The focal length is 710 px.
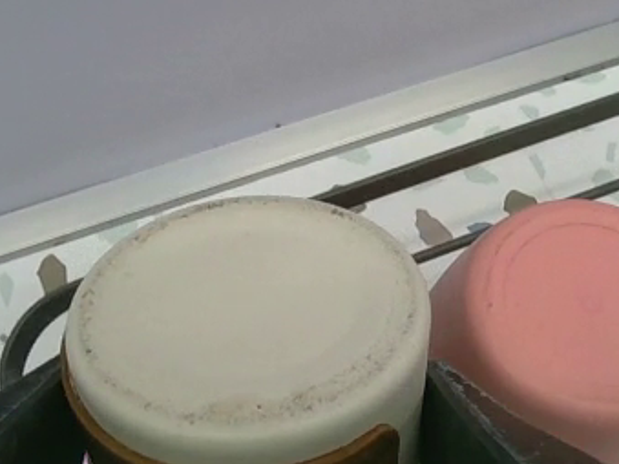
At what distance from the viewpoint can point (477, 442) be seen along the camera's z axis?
107mm

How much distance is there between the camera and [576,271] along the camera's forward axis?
156 millimetres

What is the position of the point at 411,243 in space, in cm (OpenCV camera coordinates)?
(4.3, 0.5, 30.4)

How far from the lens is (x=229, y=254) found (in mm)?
123

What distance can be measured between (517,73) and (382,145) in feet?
0.258

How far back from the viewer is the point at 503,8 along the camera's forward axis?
33.8 centimetres

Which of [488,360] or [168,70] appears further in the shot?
[168,70]

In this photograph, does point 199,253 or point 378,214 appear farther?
point 378,214

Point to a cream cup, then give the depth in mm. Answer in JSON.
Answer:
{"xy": [241, 311], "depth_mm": 112}

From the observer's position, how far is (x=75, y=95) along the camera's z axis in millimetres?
290

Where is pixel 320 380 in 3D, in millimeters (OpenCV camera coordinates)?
(2, 21, 102)

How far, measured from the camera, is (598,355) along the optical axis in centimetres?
14.8

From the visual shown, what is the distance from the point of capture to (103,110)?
0.303m

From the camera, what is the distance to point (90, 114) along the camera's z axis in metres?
0.303

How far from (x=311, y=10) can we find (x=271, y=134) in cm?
6.6

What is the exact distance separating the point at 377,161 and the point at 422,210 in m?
0.033

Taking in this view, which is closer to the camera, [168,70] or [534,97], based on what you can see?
[168,70]

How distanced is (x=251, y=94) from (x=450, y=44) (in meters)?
0.100
